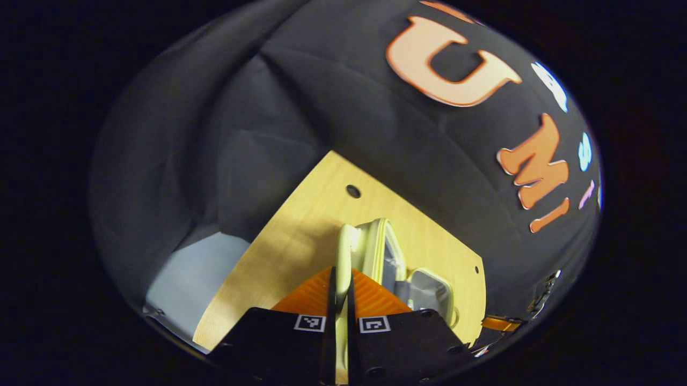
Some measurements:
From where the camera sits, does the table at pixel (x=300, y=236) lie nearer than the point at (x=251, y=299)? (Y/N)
N.
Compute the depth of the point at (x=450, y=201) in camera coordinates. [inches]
21.1 inches.
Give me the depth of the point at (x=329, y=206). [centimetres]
44.0 centimetres.
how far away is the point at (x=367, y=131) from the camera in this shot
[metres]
0.462 metres.
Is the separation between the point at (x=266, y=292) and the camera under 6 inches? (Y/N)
N.
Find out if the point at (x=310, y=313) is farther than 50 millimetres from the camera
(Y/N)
Y.
